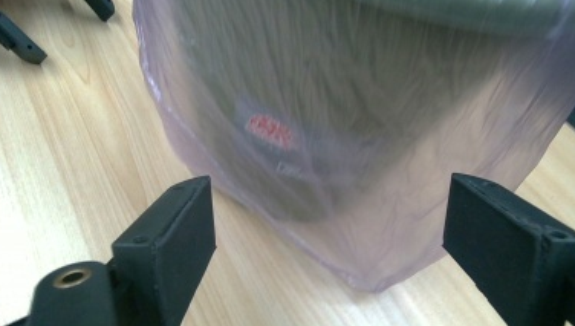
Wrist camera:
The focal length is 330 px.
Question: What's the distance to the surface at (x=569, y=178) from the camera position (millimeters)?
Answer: 352 mm

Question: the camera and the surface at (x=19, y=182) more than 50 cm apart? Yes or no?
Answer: no

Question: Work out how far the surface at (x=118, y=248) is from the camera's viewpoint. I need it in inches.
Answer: 2.5 in

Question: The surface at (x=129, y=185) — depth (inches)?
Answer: 9.8 in

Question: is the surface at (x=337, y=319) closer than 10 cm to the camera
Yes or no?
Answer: no

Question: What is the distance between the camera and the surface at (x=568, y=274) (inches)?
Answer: 2.4 in

